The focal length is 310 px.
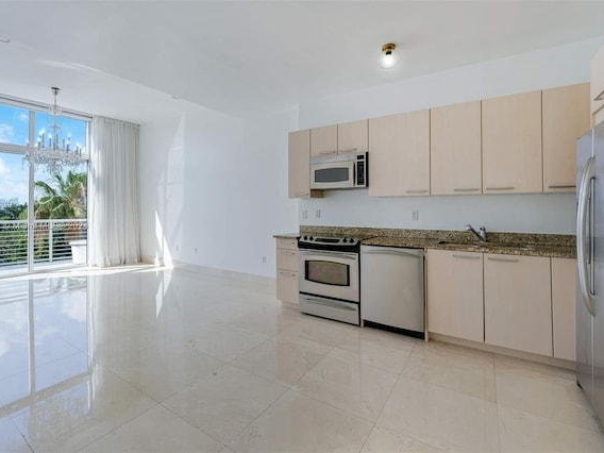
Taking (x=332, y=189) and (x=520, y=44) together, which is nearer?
(x=520, y=44)

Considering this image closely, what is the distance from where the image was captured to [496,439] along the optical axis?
5.55 ft

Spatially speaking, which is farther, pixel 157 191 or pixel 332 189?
pixel 157 191

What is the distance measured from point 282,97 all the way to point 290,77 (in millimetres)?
645

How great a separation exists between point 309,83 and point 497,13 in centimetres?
194

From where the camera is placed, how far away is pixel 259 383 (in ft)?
7.24

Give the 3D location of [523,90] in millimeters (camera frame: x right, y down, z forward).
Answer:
(2206, -1354, 3120)

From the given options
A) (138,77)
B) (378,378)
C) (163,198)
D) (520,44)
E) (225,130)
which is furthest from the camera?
(163,198)

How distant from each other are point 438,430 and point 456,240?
210 cm

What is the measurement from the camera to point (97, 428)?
5.59 ft

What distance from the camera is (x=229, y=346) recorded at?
9.22 feet

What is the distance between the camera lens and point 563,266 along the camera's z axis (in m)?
2.40

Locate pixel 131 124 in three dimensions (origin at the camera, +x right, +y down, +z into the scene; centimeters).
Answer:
(-397, -236, 695)

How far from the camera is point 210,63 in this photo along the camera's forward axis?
3.23 metres

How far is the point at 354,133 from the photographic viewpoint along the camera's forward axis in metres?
3.68

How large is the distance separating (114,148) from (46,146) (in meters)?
1.63

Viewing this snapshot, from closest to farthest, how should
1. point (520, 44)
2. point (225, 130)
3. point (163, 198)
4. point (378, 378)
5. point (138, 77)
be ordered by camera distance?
point (378, 378), point (520, 44), point (138, 77), point (225, 130), point (163, 198)

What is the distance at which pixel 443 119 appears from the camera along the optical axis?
3.13 m

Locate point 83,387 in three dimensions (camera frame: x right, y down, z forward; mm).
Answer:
(-1545, 1136, 2102)

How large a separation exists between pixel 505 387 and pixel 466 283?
842mm

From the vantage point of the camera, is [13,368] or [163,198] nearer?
[13,368]

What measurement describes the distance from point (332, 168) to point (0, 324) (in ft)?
13.4

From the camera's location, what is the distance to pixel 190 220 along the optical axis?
6232 mm
